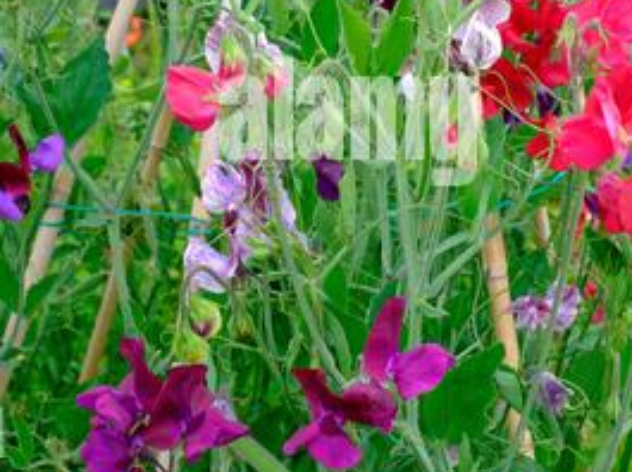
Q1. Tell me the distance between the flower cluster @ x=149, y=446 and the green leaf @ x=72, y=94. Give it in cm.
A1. 22.9

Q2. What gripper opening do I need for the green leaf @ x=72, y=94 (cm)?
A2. 2.8

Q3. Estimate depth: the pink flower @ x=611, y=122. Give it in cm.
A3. 125.8

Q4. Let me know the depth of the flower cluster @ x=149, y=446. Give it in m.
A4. 1.330

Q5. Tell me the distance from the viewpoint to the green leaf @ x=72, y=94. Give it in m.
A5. 1.495

